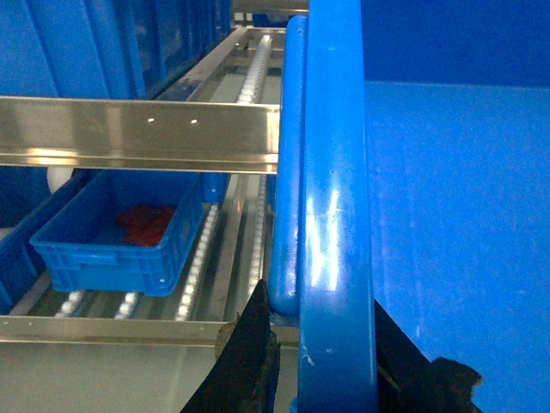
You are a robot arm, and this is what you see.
the blue box at (94, 43) depth estimate (centimetres) = 40.4
point (189, 280) depth (from camera) (centimetres) = 90.7
proximity winner point (177, 136) vs point (415, 374) = point (415, 374)
point (137, 225) camera range (centimetres) = 104.1
